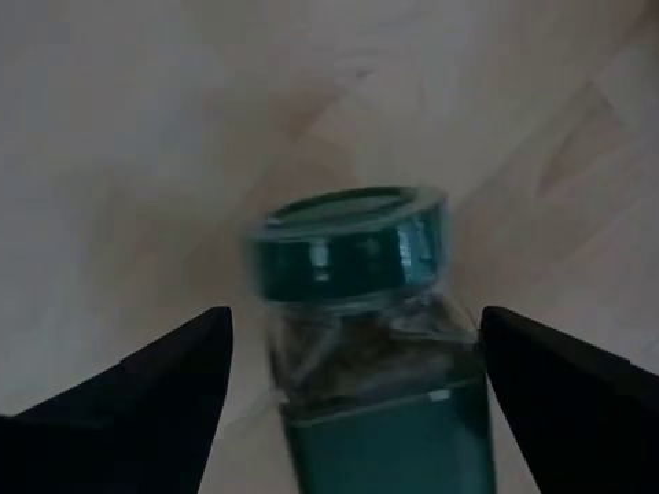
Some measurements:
- the spot at (x=658, y=294) vs the green-lidded jar at (x=352, y=297) closest: the green-lidded jar at (x=352, y=297)
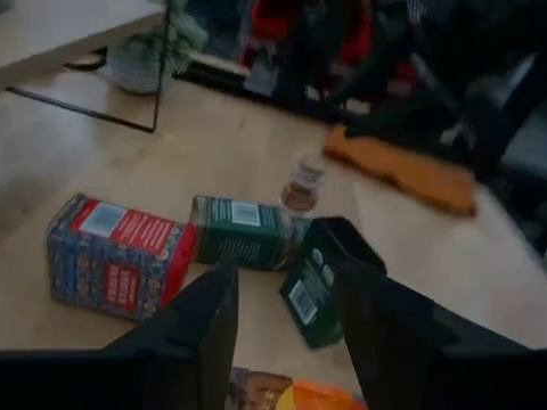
- the green jar at (x=243, y=231) vs the spot at (x=218, y=106) closest: the green jar at (x=243, y=231)
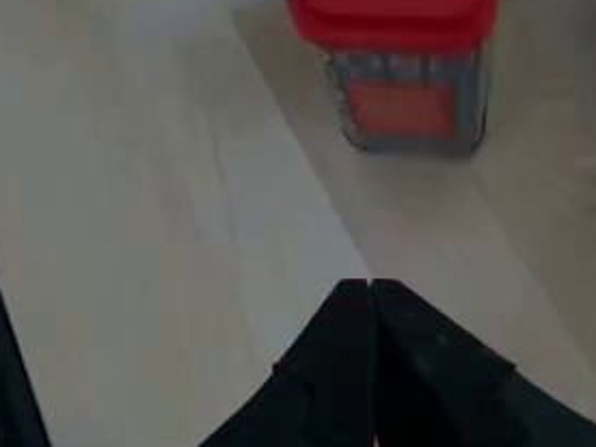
- the spot at (x=253, y=35) vs the spot at (x=461, y=277) closest: the spot at (x=461, y=277)
